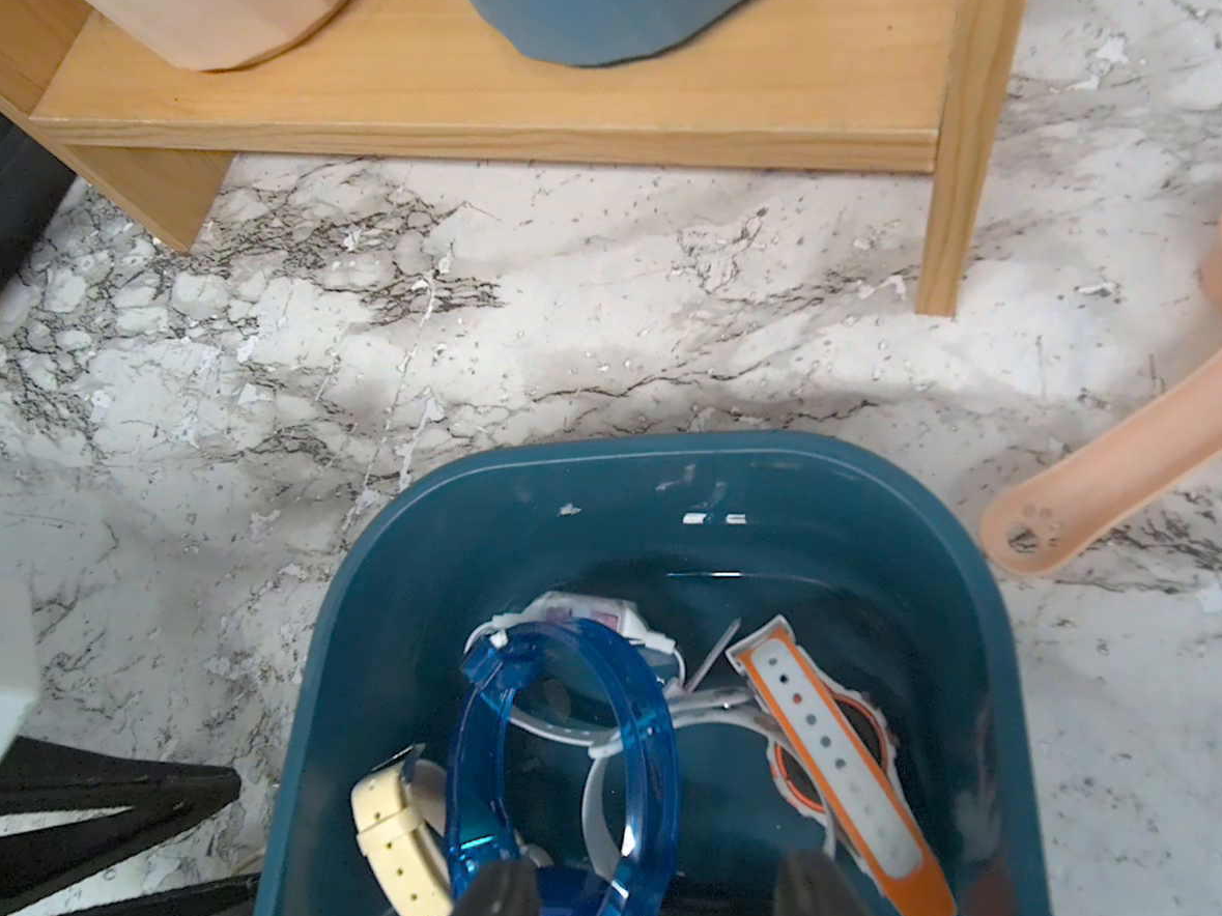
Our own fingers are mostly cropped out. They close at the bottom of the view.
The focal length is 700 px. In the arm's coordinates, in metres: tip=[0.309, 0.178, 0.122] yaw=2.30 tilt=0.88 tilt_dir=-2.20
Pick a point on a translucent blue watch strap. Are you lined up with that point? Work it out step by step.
Translucent blue watch strap: at (598, 912)
Going straight down, the gripper lands at: (733, 858)
Offset right in the image ~ -0.026 m
Offset up in the image ~ -0.009 m
Image right, in the arm's axes = (cos(yaw), sin(yaw)) = (cos(2.30), sin(2.30)) = (-0.666, 0.746)
Image up, in the arm's axes = (-sin(yaw), cos(yaw)) = (-0.746, -0.666)
Move = offset right * image right + offset up * image up = -0.026 * (-0.666, 0.746) + (-0.009) * (-0.746, -0.666) = (0.024, -0.013) m
Goal = tip + move = (0.309, 0.178) + (0.024, -0.013) = (0.333, 0.165) m
Length of the move = sqrt(0.024**2 + (-0.013)**2) = 0.027 m
Lined up (within 0.02 m)? 0.027 >= 0.02, so no
